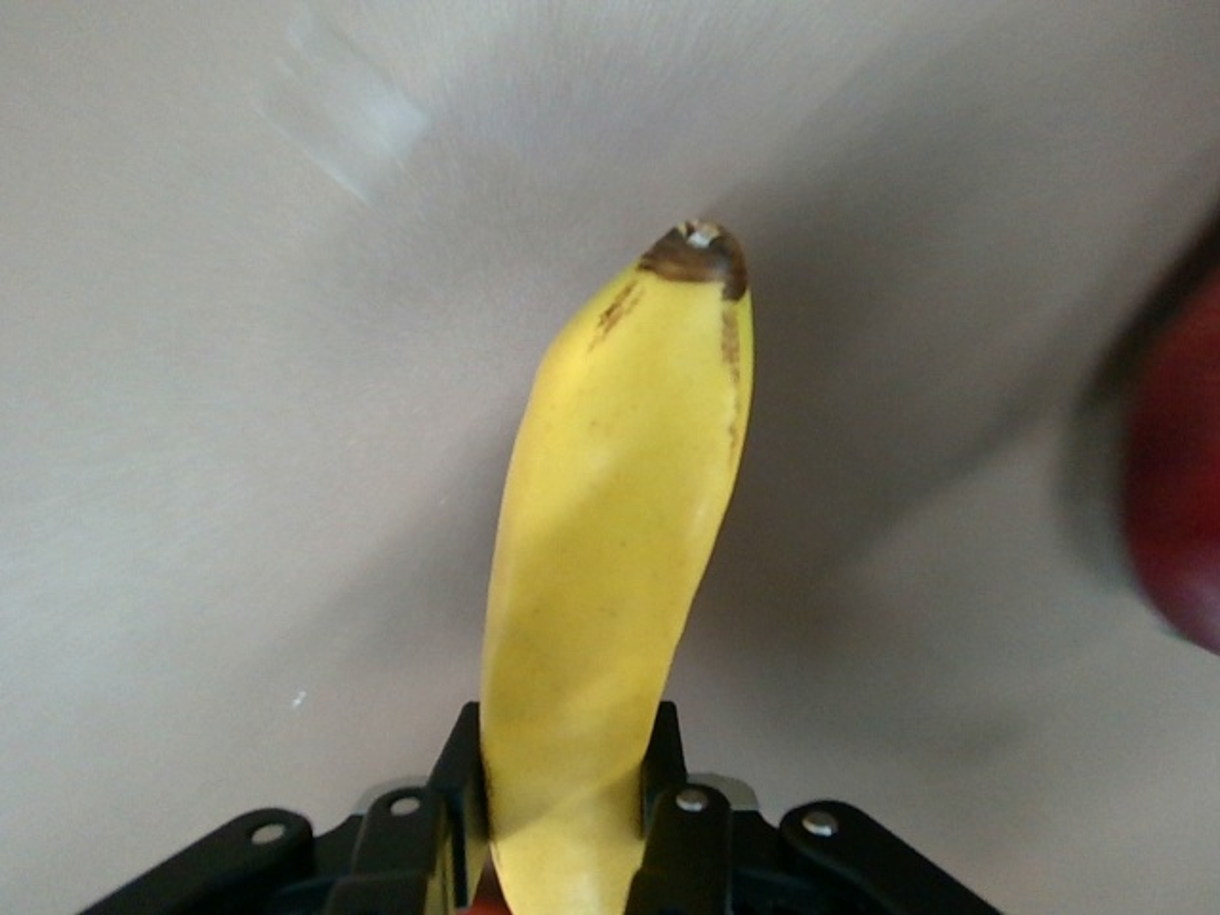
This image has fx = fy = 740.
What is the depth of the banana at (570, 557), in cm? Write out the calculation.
Actual size: about 3.4 cm
Endpoints: (497, 539), (695, 588)
Size in pixels = sqrt((695 - 497)^2 + (588 - 539)^2) = 204 px
Depth = focal length * actual size / size in pixels = 740 * 3.4 / 204 = 12.3 cm
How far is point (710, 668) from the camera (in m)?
0.206
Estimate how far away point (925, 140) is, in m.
0.145
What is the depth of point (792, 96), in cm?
14.3
